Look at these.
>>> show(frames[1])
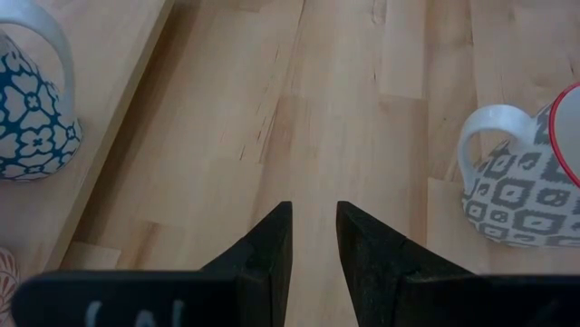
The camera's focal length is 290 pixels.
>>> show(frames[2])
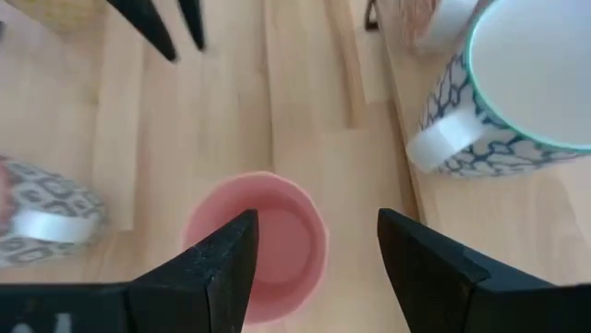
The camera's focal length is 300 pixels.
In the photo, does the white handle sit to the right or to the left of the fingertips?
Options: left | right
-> right
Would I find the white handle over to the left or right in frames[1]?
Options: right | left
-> right
